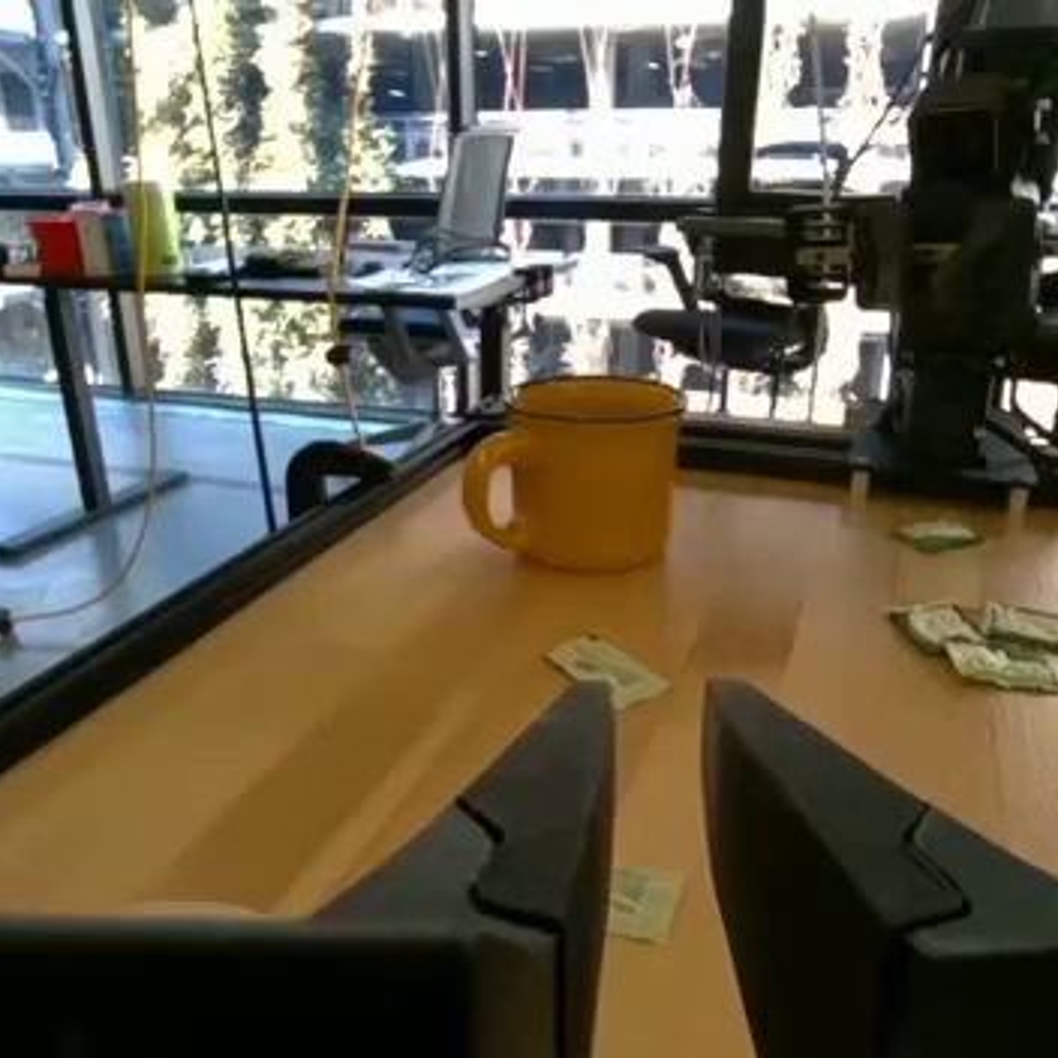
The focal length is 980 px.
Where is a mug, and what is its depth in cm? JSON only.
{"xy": [584, 449], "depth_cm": 54.7}
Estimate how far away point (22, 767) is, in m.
0.39
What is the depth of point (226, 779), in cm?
38.7
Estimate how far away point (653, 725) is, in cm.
42.7
